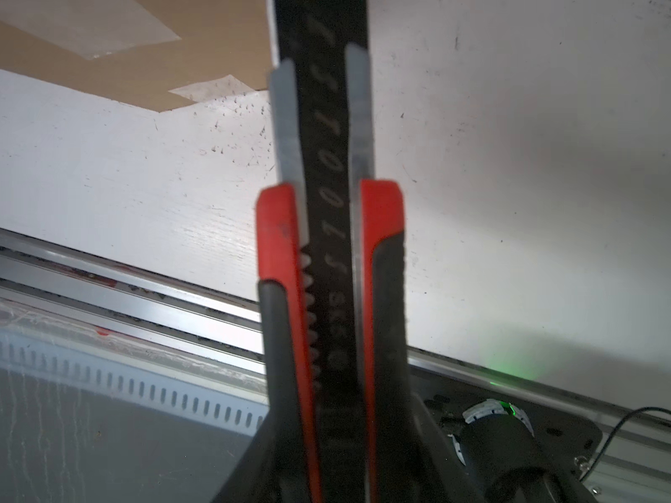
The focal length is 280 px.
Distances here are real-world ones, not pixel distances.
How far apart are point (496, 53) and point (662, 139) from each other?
5.55 inches

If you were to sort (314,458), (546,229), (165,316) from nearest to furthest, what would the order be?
(314,458), (546,229), (165,316)

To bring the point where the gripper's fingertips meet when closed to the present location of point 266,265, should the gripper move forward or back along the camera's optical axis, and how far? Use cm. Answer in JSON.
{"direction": "back", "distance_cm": 4.2}

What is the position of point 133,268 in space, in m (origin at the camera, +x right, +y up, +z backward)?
(-0.185, -0.015, -0.269)

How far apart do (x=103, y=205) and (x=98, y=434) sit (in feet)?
0.750

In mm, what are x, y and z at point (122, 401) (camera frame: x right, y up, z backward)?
(-214, -142, -297)

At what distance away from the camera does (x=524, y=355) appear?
0.251 metres

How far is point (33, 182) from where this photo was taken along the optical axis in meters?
0.252

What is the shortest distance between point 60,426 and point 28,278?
151 mm

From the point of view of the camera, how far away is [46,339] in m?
0.286

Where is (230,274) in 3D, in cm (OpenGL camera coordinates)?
(-9.3, -1.9, -25.7)

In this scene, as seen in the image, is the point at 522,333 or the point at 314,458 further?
the point at 522,333

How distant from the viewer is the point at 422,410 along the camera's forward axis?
70 mm

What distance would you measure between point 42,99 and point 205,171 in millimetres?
138

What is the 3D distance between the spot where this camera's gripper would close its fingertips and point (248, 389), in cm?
22.1

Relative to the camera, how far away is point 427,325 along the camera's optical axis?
252mm

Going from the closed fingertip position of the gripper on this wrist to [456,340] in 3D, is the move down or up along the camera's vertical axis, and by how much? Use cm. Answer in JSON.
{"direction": "down", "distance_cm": 2.6}

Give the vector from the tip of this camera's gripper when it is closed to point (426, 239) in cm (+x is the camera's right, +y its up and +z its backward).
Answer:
(7.4, 5.9, -13.9)

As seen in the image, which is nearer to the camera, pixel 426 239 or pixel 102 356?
pixel 426 239

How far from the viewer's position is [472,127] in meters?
0.210

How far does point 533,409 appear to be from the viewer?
25.5cm

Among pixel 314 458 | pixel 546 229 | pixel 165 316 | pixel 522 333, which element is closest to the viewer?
pixel 314 458

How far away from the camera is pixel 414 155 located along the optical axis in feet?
0.718

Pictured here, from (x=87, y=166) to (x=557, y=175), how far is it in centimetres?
38.3

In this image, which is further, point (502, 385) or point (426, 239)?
point (502, 385)

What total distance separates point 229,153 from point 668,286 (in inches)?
14.96

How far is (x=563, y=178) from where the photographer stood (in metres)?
0.213
